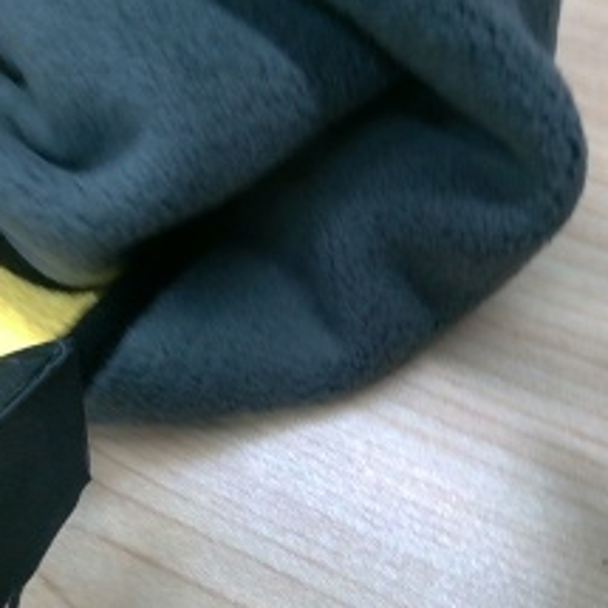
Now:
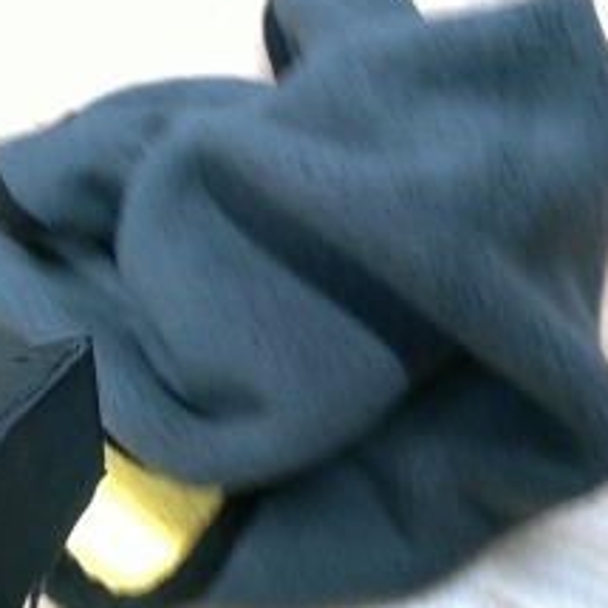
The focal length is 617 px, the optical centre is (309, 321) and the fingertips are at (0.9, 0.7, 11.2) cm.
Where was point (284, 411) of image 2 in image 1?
[163, 134]
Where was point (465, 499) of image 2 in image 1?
[399, 274]
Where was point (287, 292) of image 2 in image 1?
out of view
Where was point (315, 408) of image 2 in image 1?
[201, 128]
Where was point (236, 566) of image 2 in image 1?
[128, 355]
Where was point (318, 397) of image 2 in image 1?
[204, 114]
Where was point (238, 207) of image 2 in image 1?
out of view
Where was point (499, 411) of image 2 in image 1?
[434, 152]
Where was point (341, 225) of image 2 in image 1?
out of view
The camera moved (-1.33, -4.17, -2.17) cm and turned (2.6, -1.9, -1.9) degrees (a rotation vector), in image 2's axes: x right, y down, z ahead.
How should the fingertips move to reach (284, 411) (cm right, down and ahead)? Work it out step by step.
Same point in image 1: (163, 134)
Lens distortion: small
Without the rotation = (163, 134) rotated by (-2.6, 1.9, 1.9) degrees = (192, 161)
Disparity in y = 161 - 411 = -250 px
Pixels from centre = 161 - 321 = -160 px
Depth = (focal length × move down - pixels from centre × move ahead) / disparity = (617 × (-4.17) - (-160) × (-2.17)) / (-250) = (-2572.89 - 347.2) / (-250) = -2920.09 / (-250) = 11.7 cm
Right of the camera = (x - centre x) × depth / focal length = (284 - 309) × 11.7 / 617 = -0.5 cm
Down from the camera = (y - centre y) × depth / focal length = (411 - 321) × 11.7 / 617 = 1.7 cm
From the fingertips = (right, down, depth) - fingertips = (-0.5, 1.7, 11.7) - (0.9, 0.7, 11.2) = (-1.4, 1.0, 0.5) cm
Between the fingers? maybe
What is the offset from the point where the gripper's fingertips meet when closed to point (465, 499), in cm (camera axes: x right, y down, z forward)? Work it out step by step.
Same point in image 1: (399, 274)
Lens distortion: small
Without the rotation = (399, 274) rotated by (-2.6, 1.9, 1.9) degrees = (421, 305)
Disparity in y = 305 - 499 = -194 px
Pixels from centre = 305 - 321 = -16 px
Depth = (focal length × move down - pixels from centre × move ahead) / disparity = (617 × (-4.17) - (-16) × (-2.17)) / (-194) = (-2572.89 - 34.72) / (-194) = -2607.61 / (-194) = 13.4 cm
Right of the camera = (x - centre x) × depth / focal length = (465 - 309) × 13.4 / 617 = 3.4 cm
Down from the camera = (y - centre y) × depth / focal length = (499 - 321) × 13.4 / 617 = 3.9 cm
From the fingertips = (right, down, depth) - fingertips = (3.4, 3.9, 13.4) - (0.9, 0.7, 11.2) = (2.5, 3.2, 2.2) cm
Between the fingers? no
